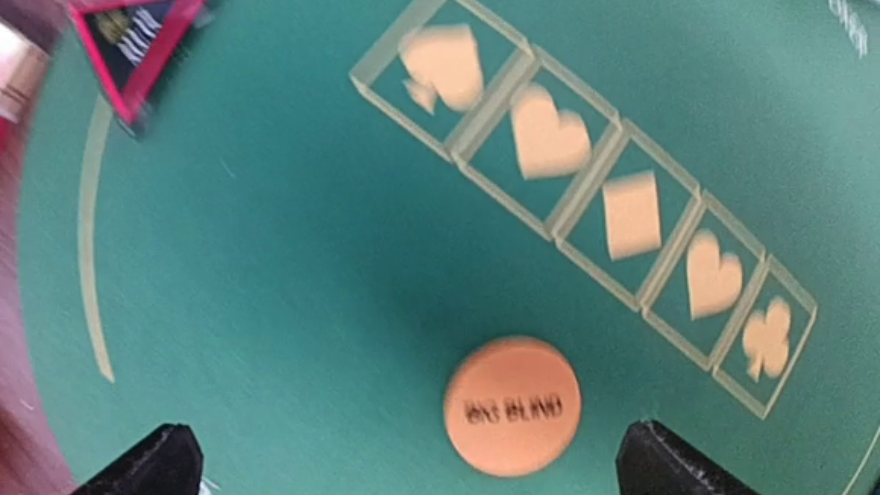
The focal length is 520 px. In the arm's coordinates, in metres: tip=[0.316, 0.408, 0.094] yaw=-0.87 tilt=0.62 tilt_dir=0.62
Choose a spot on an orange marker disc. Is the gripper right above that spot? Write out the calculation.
Orange marker disc: at (512, 406)
Where the gripper would land: (396, 392)
Offset right in the image ≈ 0.041 m
Offset up in the image ≈ -0.007 m
Image right, in the arm's axes = (cos(yaw), sin(yaw)) = (cos(-0.87), sin(-0.87)) = (0.645, -0.764)
Image up, in the arm's axes = (-sin(yaw), cos(yaw)) = (0.764, 0.645)
Move = offset right × image right + offset up × image up = 0.041 × (0.645, -0.764) + (-0.007) × (0.764, 0.645) = (0.021, -0.036) m
New position = tip + move = (0.316, 0.408) + (0.021, -0.036) = (0.337, 0.372) m
Length of the move = √(0.021² + (-0.036)²) = 0.042 m
Lined up (within 0.02 m)? 0.042 ≥ 0.02, so no
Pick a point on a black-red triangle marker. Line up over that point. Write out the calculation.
Black-red triangle marker: at (140, 34)
Where the gripper would land: (396, 392)
Offset right in the image ≈ -0.095 m
Offset up in the image ≈ 0.127 m
Image right, in the arm's axes = (cos(yaw), sin(yaw)) = (cos(-0.87), sin(-0.87)) = (0.645, -0.764)
Image up, in the arm's axes = (-sin(yaw), cos(yaw)) = (0.764, 0.645)
Move = offset right × image right + offset up × image up = -0.095 × (0.645, -0.764) + 0.127 × (0.764, 0.645) = (0.036, 0.154) m
New position = tip + move = (0.316, 0.408) + (0.036, 0.154) = (0.352, 0.562) m
Length of the move = √(0.036² + 0.154²) = 0.158 m
Lined up to begin with (within 0.02 m)? 0.158 ≥ 0.02, so no
